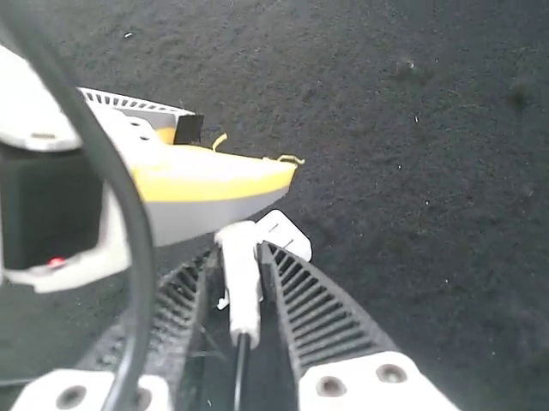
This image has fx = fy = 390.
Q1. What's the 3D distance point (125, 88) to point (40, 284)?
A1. 22.9 cm.

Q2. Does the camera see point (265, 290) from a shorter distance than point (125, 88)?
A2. Yes.

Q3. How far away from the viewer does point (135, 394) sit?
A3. 7.1 cm.

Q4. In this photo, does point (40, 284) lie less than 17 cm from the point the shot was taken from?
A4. Yes.

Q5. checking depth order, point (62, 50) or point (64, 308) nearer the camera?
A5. Point (64, 308).

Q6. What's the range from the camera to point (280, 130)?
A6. 26.1 cm.

